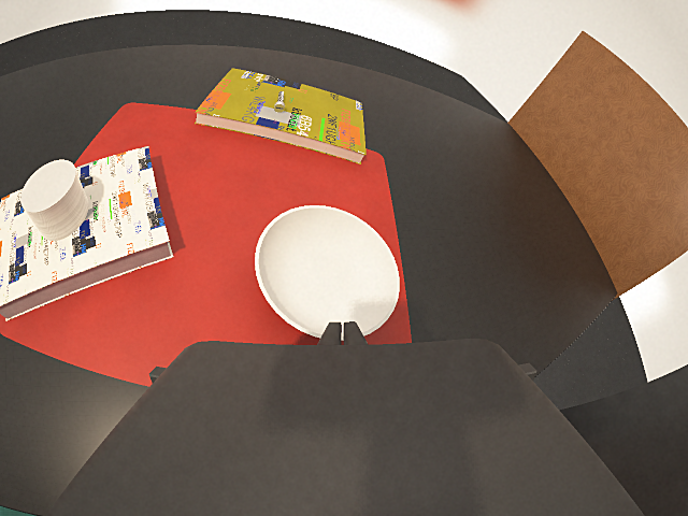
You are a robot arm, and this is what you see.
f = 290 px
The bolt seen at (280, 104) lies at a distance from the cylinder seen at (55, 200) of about 29.2 centimetres.
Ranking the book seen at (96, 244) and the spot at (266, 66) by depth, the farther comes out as the spot at (266, 66).
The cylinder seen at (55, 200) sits 13.4 centimetres from the camera.
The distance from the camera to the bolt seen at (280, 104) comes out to 33.9 centimetres.
